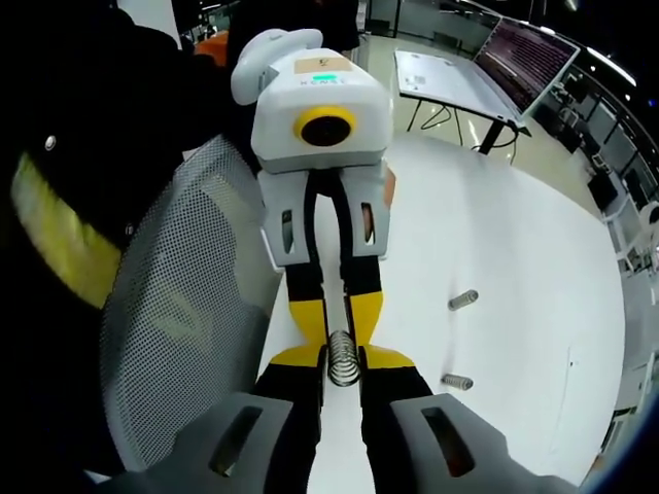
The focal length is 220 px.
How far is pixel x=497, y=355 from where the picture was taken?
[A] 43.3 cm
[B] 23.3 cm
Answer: [B]
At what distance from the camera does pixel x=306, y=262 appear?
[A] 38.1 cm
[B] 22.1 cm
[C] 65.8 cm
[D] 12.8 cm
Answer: [D]
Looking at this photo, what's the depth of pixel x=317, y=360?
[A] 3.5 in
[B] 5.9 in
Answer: [A]
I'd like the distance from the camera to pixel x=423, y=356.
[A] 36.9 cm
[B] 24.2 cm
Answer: [B]
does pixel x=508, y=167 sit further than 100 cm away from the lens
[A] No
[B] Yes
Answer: [A]
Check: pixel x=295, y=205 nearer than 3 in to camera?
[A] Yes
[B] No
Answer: [B]
